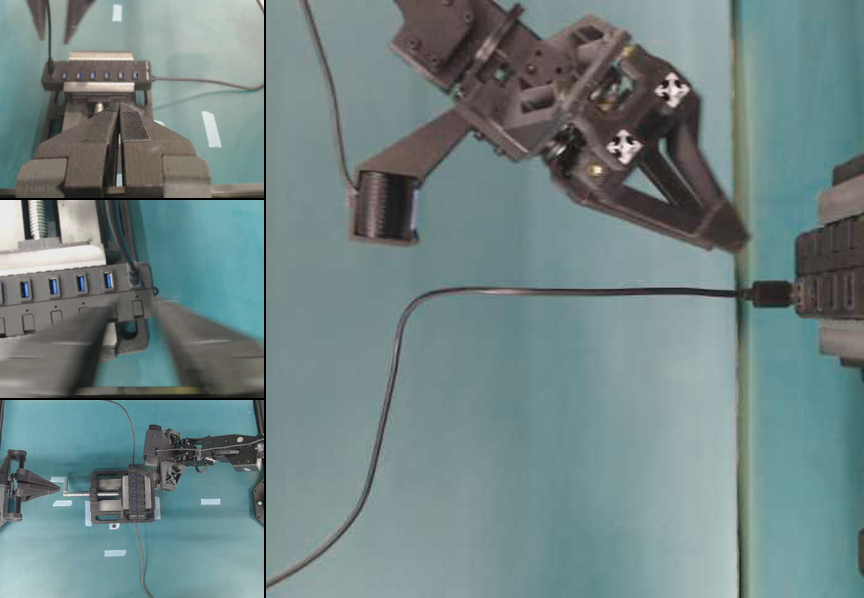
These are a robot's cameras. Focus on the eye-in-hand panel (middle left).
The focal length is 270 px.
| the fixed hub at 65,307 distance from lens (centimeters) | 20.1 |
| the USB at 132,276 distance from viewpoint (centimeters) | 18.3 |
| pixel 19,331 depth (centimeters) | 19.5 |
